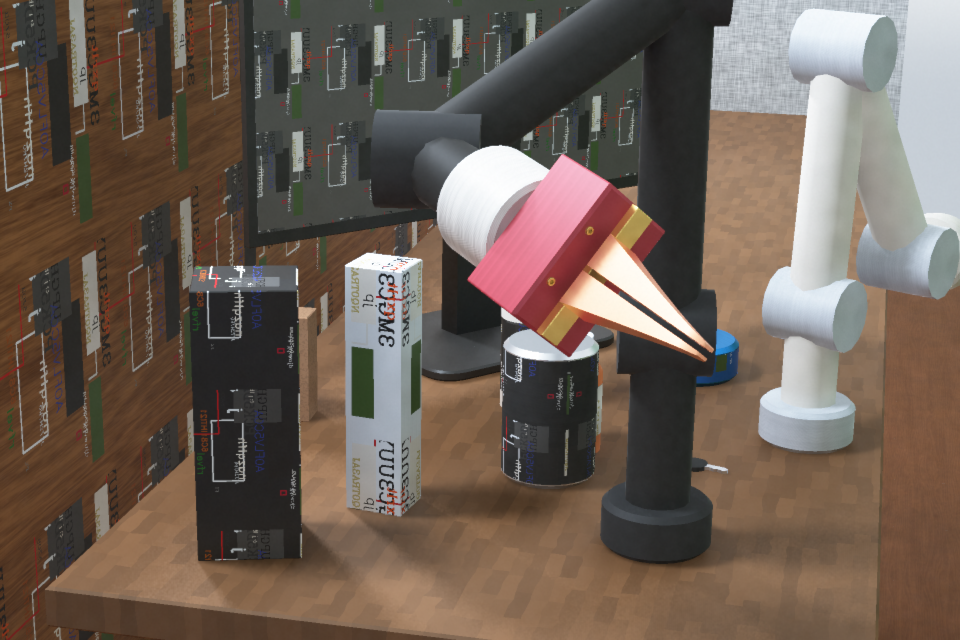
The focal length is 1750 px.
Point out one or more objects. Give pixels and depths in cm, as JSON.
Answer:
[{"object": "key", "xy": [704, 465], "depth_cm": 139.8}, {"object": "box", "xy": [246, 411], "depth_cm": 119.1}]

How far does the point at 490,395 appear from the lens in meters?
1.562

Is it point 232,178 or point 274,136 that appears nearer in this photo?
point 274,136

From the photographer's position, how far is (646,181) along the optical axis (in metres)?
1.179

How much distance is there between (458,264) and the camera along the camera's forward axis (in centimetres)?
167.9

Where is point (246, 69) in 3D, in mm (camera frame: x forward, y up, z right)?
(1476, 211, -196)

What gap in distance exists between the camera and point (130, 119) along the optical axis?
164.4 cm

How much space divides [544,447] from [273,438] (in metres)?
0.239

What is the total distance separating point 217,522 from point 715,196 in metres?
1.272

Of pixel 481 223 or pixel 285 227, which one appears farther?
pixel 285 227

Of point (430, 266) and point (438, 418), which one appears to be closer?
point (438, 418)

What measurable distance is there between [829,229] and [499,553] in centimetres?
38.9

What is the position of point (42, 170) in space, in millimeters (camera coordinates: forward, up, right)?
(1478, 126, -369)

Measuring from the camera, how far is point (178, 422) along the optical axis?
182.3 cm

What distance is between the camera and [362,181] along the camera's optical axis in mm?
1575

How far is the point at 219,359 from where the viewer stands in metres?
1.178

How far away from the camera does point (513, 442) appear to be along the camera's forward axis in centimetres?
135.4

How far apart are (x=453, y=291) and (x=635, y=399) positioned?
1.636 feet
